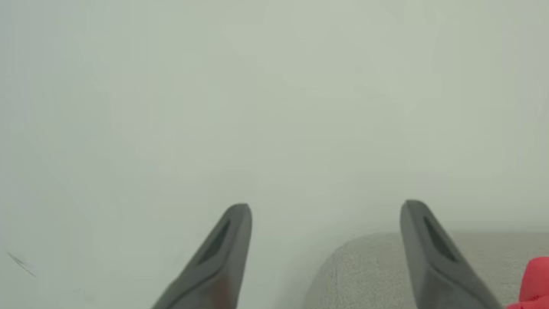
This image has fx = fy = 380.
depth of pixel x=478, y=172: 19.1 inches
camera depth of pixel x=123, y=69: 19.0 inches
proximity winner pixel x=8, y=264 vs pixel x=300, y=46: Pixel x=300, y=46
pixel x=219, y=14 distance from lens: 17.6 inches
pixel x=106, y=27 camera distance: 18.4 inches
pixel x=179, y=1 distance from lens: 17.6 inches
